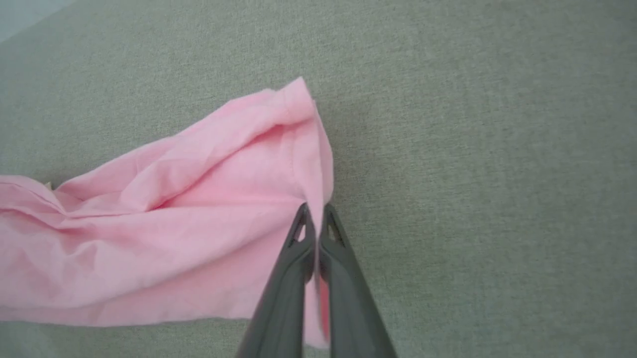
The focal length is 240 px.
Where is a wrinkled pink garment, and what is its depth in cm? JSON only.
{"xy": [142, 246], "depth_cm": 15.8}
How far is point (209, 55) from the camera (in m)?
0.200
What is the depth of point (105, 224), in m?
0.166
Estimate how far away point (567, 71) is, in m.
0.144
